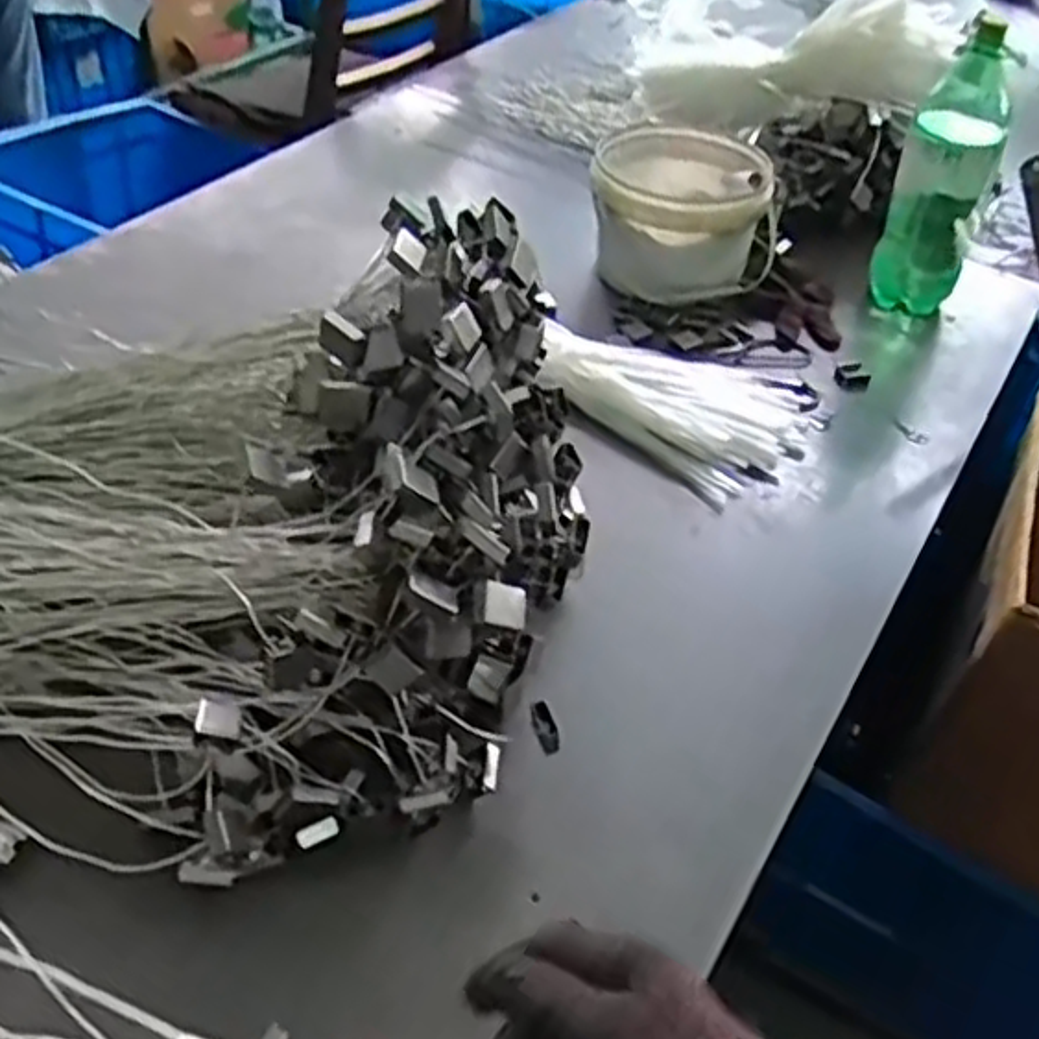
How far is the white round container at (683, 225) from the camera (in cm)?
129.3
